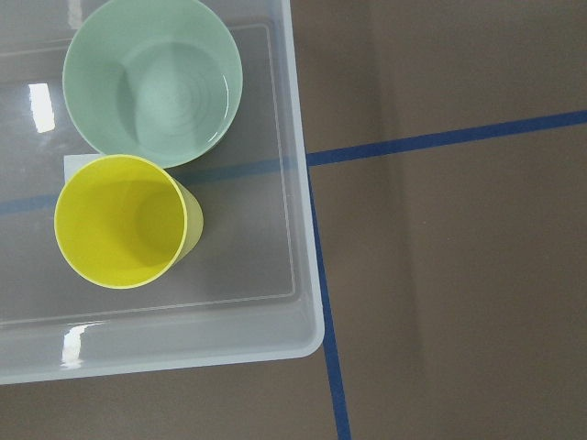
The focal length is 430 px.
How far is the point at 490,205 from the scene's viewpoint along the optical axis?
0.323 m

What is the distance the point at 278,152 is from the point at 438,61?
0.460 feet

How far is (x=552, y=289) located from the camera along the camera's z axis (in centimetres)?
32.1

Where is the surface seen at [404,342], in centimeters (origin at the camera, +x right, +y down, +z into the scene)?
(8.3, 9.1, 32.2)

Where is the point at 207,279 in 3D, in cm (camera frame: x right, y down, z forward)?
(-6.6, 4.3, 32.5)

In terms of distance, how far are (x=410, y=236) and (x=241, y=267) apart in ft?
0.427

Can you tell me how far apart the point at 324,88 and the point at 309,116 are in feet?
0.080

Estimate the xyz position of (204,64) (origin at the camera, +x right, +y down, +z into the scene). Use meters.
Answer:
(-0.069, -0.121, 0.327)

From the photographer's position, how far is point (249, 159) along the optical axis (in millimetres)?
326

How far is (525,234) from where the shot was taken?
322 mm

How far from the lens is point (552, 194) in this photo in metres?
0.322

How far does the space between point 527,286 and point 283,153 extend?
21.0 cm

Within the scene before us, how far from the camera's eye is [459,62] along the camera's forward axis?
1.064ft

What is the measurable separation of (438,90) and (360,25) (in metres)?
0.078

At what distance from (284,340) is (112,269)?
119mm

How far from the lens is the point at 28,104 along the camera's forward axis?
0.329 m

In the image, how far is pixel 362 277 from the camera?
32.4 cm

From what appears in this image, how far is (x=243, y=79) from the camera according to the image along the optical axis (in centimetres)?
32.6
